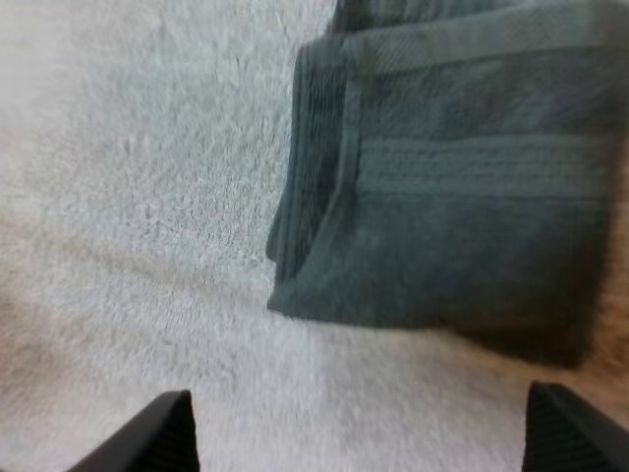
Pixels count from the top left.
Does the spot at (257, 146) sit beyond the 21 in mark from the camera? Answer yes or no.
No.
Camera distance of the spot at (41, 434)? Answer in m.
0.356
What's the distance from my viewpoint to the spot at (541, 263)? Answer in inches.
9.6
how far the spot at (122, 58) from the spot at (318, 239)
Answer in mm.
146
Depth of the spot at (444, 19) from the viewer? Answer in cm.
25.2
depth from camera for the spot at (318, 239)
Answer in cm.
28.2
